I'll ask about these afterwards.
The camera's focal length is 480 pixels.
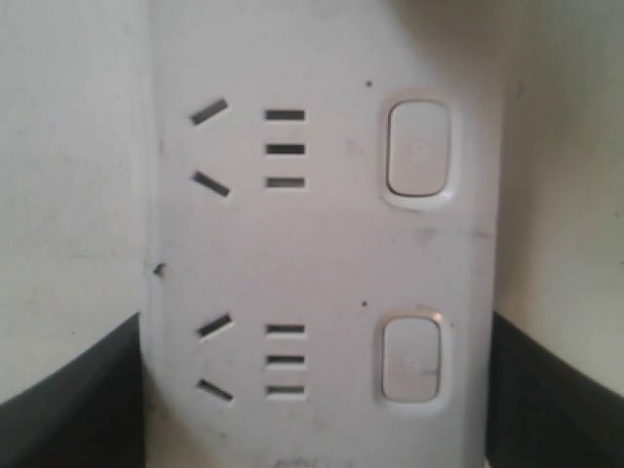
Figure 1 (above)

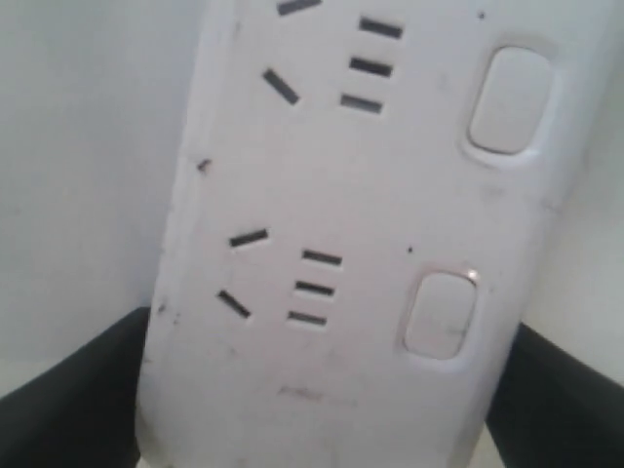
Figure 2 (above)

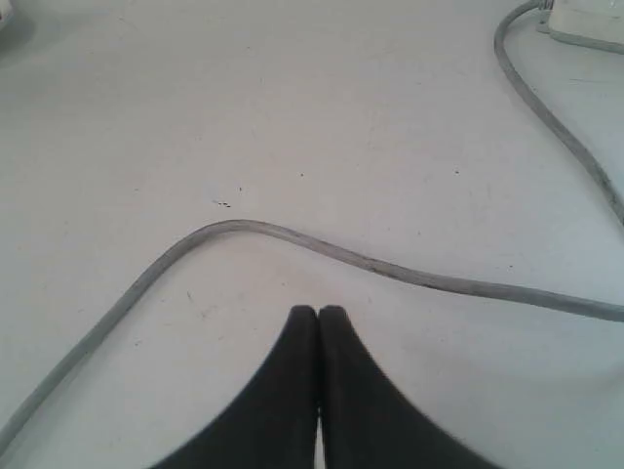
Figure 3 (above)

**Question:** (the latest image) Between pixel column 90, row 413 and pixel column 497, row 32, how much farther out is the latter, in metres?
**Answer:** 0.167

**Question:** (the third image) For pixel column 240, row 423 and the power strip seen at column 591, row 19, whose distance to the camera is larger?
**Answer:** power strip seen at column 591, row 19

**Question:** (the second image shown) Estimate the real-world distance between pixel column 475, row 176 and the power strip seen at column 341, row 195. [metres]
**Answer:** 0.021

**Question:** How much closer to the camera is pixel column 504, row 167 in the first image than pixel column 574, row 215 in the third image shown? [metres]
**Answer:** 0.154

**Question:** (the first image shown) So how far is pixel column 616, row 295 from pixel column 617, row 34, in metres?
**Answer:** 0.057

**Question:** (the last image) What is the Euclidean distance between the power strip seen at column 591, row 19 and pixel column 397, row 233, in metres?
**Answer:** 0.225

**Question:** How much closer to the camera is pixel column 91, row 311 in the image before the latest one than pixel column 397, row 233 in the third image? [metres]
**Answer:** 0.145

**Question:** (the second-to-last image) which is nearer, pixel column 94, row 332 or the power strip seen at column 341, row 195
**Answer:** power strip seen at column 341, row 195

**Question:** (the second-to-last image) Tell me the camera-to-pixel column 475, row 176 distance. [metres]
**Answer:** 0.077

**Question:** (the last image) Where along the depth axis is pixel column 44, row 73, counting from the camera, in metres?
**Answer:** 0.447

